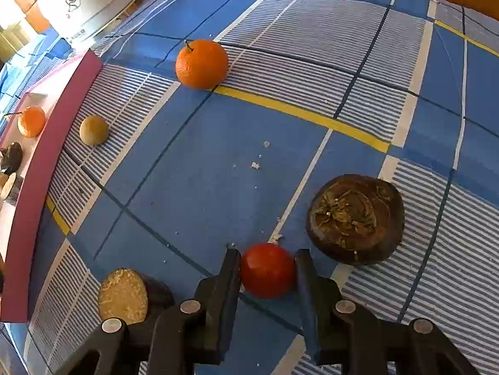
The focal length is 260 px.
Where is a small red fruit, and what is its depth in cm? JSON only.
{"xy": [267, 270], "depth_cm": 10.7}
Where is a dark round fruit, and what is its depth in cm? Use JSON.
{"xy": [356, 219], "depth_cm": 10.6}
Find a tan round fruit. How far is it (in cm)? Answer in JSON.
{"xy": [93, 130], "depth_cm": 17.4}
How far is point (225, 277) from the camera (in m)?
0.094
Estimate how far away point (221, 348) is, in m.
0.065
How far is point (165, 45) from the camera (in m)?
0.226
